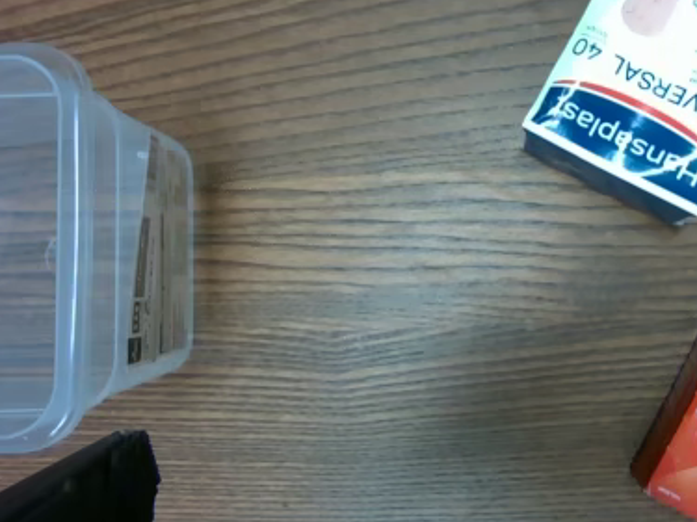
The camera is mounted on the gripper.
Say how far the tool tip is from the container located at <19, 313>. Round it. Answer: 29 centimetres
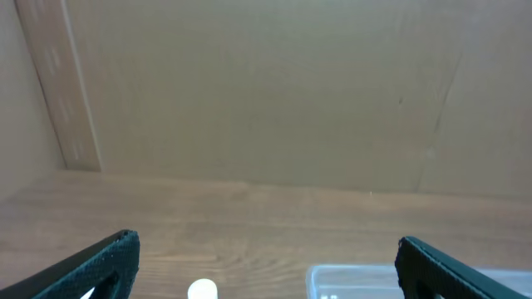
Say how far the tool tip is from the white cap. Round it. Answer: 22 centimetres
